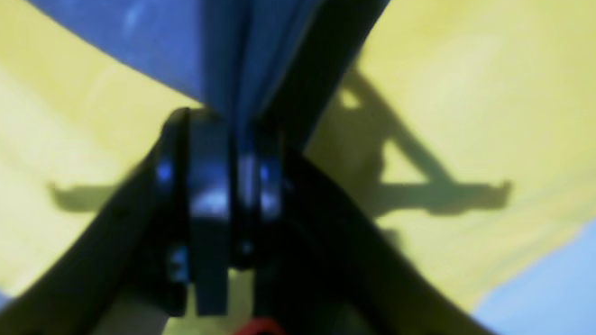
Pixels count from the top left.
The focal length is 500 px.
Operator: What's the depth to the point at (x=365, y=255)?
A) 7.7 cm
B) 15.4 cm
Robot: A)
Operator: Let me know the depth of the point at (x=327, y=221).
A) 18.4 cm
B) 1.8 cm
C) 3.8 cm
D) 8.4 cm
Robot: D)
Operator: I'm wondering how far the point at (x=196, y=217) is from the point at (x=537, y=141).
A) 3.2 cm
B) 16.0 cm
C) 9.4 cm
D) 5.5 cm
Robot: B)
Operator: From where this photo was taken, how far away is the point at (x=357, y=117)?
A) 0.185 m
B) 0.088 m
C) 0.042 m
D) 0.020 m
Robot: A)
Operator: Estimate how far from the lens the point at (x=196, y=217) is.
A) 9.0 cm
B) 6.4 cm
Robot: A)
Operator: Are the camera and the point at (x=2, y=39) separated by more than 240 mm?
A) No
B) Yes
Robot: A)
